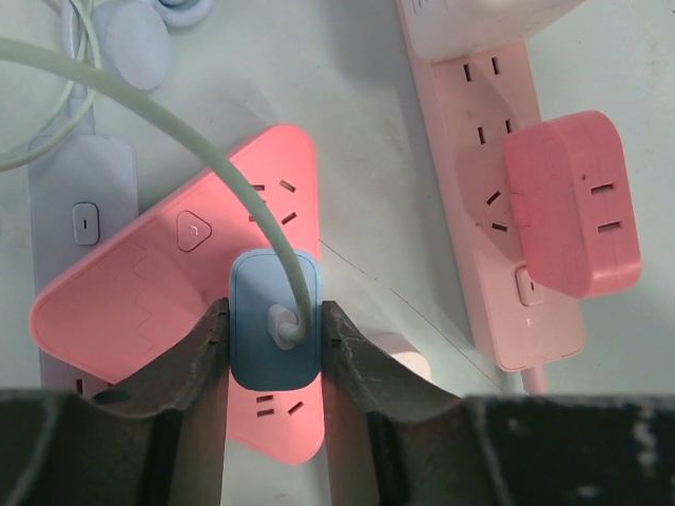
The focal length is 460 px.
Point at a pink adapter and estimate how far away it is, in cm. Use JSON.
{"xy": [573, 200], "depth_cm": 14.9}
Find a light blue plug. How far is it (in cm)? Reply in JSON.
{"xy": [274, 335], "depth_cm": 13.1}
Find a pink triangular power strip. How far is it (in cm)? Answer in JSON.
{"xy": [151, 306], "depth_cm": 17.9}
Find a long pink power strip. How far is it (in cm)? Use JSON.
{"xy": [509, 264], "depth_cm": 20.4}
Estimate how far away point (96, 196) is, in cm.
19.6
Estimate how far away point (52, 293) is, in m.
0.165
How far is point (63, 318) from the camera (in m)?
0.167
